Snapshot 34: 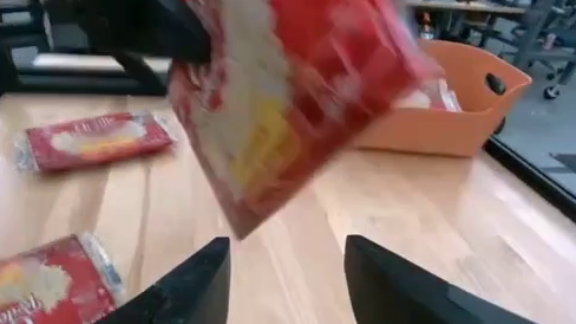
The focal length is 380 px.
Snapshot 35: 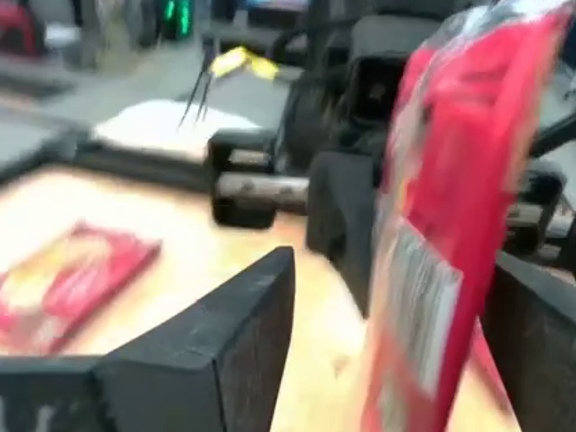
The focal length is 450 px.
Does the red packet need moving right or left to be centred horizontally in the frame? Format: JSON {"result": "right"}
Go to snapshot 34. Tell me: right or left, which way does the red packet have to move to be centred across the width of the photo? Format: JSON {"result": "right"}
